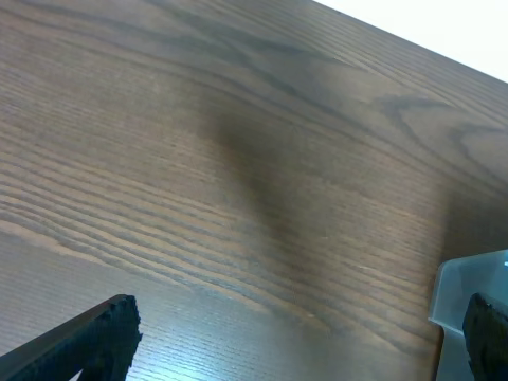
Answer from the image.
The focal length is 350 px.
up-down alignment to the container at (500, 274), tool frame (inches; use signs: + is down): 4.1
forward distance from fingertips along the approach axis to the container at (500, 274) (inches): 5.5
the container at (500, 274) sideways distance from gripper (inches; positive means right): 6.3
